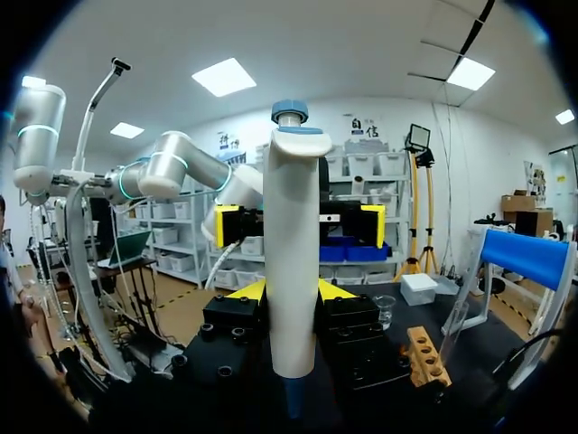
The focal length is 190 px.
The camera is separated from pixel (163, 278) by 2.4 meters.
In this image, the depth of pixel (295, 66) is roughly 1.7 meters.
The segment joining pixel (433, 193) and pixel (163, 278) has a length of 4.2 meters.
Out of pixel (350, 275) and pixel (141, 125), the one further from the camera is pixel (141, 125).
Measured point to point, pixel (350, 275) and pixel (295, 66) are 2.5 meters apart.
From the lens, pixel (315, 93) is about 2.3 meters away.
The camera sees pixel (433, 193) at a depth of 2.0 meters.
